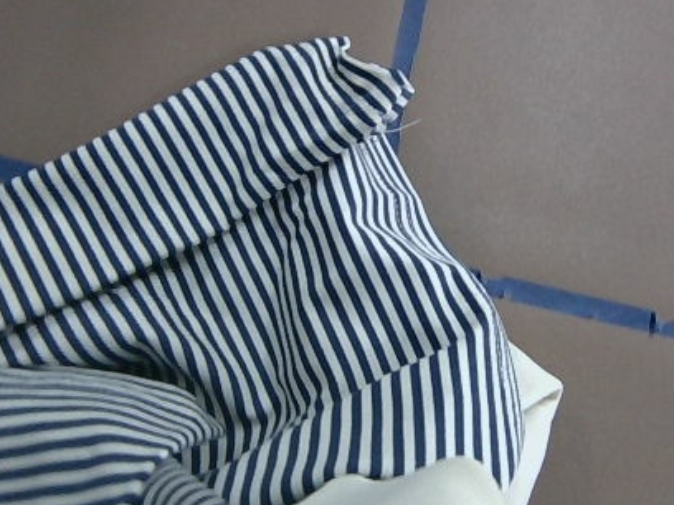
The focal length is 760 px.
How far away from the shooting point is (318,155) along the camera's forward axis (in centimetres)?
28.3

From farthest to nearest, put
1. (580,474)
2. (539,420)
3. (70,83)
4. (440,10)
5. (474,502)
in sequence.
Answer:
(440,10) → (70,83) → (580,474) → (539,420) → (474,502)

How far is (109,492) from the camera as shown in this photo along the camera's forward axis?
0.718 feet

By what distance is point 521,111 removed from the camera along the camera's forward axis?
0.334 m

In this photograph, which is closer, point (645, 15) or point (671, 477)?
point (671, 477)

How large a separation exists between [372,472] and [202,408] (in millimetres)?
72

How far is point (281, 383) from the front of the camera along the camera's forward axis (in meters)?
0.257

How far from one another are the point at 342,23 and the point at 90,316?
16.4 centimetres

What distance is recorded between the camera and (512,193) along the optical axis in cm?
32.4

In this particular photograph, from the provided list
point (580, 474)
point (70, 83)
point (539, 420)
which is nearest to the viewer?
point (539, 420)

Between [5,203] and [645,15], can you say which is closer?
[5,203]

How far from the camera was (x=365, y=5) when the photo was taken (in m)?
0.339

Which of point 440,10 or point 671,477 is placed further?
point 440,10

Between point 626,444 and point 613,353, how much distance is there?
3.7cm

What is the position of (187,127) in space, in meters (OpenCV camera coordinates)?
(-0.055, -0.047, 0.290)

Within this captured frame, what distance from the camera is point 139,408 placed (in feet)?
0.809

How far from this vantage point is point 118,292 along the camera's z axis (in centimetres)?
26.9

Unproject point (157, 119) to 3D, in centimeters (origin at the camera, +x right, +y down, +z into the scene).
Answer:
(-6.6, -5.0, 29.1)

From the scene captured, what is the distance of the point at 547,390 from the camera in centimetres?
27.4

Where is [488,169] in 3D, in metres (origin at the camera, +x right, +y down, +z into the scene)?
(0.065, -0.036, 0.325)

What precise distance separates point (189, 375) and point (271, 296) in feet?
0.124

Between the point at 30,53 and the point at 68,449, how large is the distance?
170 millimetres

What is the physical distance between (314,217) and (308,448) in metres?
0.083
